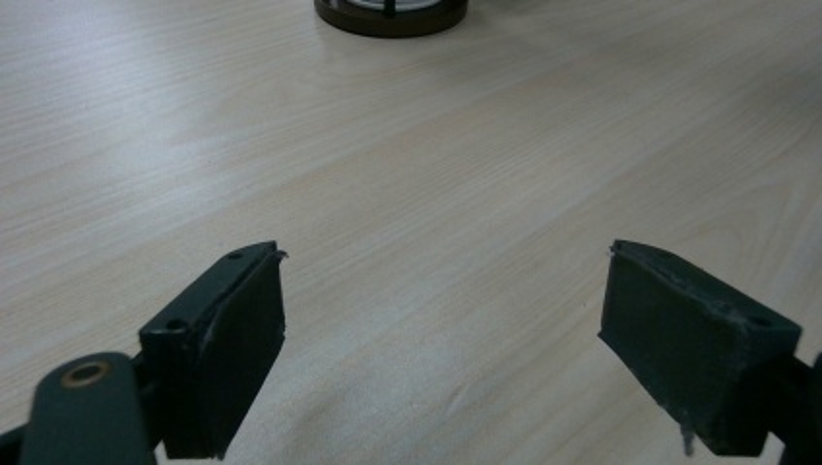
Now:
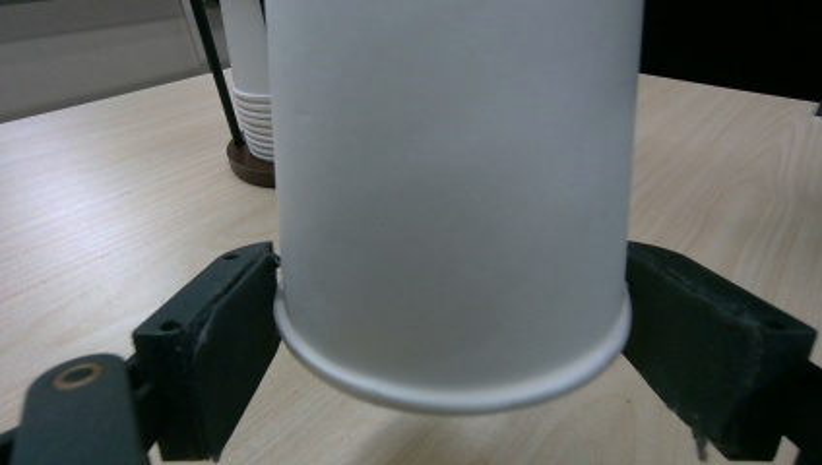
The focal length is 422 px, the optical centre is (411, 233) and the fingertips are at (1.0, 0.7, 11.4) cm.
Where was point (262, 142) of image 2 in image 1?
out of view
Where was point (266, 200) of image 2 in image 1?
[347, 48]
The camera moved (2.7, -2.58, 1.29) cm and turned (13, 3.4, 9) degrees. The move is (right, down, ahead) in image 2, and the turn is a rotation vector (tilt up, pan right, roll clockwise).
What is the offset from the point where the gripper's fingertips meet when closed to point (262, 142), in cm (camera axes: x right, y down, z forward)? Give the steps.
Match in image 1: out of view, so can't triangulate
Depth by eye: about 27.0 cm
Right of the camera = (x - centre x) * depth / focal length = (262 - 411) * 27.0 / 422 = -9.5 cm
Down from the camera = (y - centre y) * depth / focal length = (142 - 233) * 27.0 / 422 = -5.8 cm
Offset = (right, down, depth) - fingertips = (-9.5, -5.8, 27.0) - (1.0, 0.7, 11.4) = (-10.5, -6.5, 15.6) cm
Between the fingers? no
